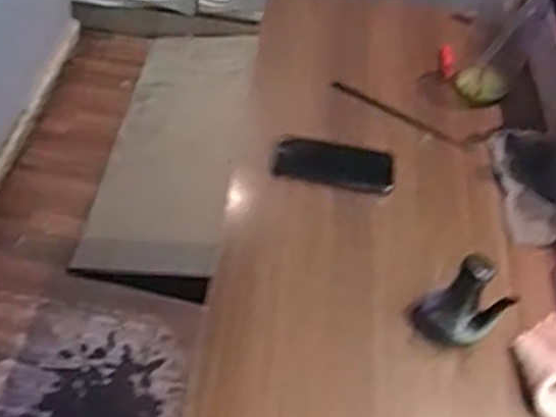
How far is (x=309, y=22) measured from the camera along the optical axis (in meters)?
1.266

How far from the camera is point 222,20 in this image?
8.709ft

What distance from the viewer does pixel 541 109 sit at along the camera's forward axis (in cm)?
113.4

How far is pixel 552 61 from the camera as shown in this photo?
1.131 meters

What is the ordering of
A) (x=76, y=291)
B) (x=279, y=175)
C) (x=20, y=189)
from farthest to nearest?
(x=20, y=189) > (x=76, y=291) > (x=279, y=175)

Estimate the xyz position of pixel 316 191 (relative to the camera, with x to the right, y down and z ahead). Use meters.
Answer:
(0.048, -0.022, 0.958)

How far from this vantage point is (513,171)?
1042 mm

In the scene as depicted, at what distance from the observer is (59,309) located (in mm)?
1812

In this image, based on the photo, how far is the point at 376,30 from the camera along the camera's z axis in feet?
4.191

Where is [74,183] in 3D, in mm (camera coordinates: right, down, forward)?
(-590, -74, 2160)

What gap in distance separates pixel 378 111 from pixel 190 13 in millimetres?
1715

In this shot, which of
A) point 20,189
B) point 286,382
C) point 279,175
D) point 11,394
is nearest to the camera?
point 286,382

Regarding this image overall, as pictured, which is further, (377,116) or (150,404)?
(150,404)

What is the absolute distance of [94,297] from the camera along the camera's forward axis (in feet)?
6.077

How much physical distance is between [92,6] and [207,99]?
0.608m

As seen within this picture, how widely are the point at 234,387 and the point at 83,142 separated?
67.06 inches

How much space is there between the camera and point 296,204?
929 mm

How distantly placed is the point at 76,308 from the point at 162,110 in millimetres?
862

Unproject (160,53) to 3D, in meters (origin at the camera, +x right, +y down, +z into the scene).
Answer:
(-0.424, -0.562, 2.706)

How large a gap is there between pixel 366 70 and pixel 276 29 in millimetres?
169

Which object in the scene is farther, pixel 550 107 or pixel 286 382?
pixel 550 107

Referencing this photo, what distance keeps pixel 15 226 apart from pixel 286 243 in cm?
131.3

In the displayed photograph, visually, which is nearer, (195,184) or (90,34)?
(195,184)
